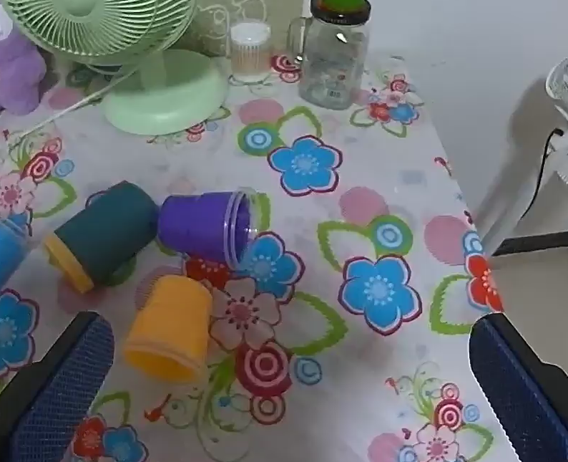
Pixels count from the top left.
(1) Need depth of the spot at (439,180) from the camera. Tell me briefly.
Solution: The depth is 510 millimetres.
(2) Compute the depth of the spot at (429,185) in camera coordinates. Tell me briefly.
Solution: Depth: 504 millimetres.
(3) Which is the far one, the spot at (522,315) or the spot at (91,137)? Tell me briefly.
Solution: The more distant is the spot at (522,315).
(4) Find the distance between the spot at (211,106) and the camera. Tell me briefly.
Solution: That's 563 millimetres.
